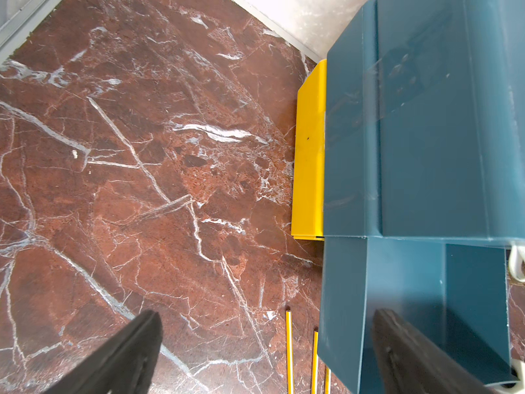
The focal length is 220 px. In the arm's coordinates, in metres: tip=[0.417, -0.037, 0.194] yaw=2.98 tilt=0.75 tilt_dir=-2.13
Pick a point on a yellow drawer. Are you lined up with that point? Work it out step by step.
Yellow drawer: at (309, 153)
Going straight down, the gripper lands at: (213, 273)
Offset right in the picture ≈ 0.101 m
Offset up in the picture ≈ 0.133 m
Picture right, in the arm's axes = (cos(yaw), sin(yaw)) = (cos(2.98), sin(2.98)) = (-0.987, 0.161)
Picture up, in the arm's axes = (-sin(yaw), cos(yaw)) = (-0.161, -0.987)
Move = offset right × picture right + offset up × picture up = 0.101 × (-0.987, 0.161) + 0.133 × (-0.161, -0.987) = (-0.121, -0.115) m
Goal = tip + move = (0.417, -0.037) + (-0.121, -0.115) = (0.296, -0.152) m
Distance to move = √((-0.121)² + (-0.115)²) = 0.167 m
Lined up (within 0.02 m)? 0.167 ≥ 0.02, so no
